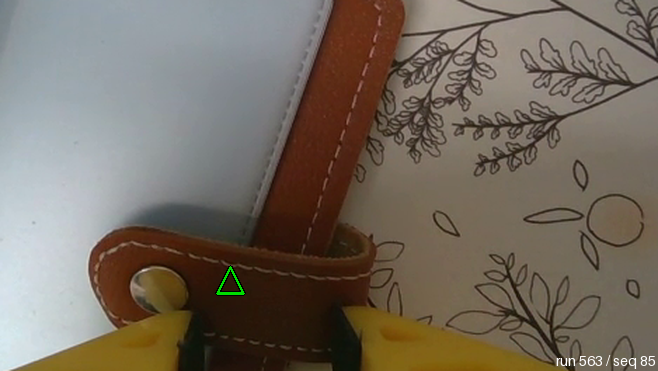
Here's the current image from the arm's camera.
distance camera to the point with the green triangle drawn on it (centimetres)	8.6
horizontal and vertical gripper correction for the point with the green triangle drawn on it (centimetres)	0.6 to the left / 1.3 up
